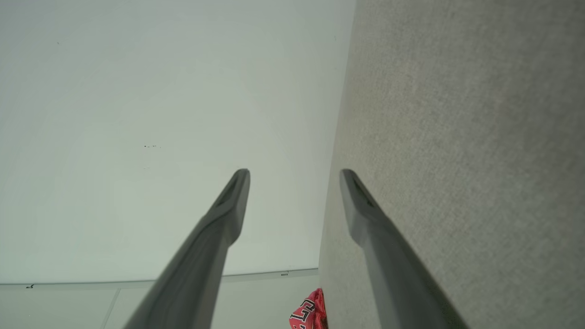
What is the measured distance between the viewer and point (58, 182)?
70.4cm

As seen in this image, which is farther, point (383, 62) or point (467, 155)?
point (383, 62)

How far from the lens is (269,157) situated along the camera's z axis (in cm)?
72.1

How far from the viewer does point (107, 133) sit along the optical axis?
2.046ft

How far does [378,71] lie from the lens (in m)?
0.24

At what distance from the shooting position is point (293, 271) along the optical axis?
1.12m

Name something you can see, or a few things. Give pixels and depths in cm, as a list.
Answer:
- garment (311, 315): 56.8 cm

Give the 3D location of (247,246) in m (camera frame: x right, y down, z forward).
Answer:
(-0.193, 0.354, 0.978)

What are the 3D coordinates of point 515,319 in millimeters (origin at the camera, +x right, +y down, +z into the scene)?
(121, 84, 115)

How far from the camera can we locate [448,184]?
0.15 meters

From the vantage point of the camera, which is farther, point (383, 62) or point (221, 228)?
point (383, 62)

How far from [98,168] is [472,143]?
90.4 cm

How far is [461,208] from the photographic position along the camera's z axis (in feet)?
0.48

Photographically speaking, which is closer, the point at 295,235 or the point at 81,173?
the point at 81,173

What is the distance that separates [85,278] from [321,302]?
3.607ft

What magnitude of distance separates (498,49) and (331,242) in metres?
0.42

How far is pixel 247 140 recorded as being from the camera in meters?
0.68

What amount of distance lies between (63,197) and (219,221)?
1.01 metres
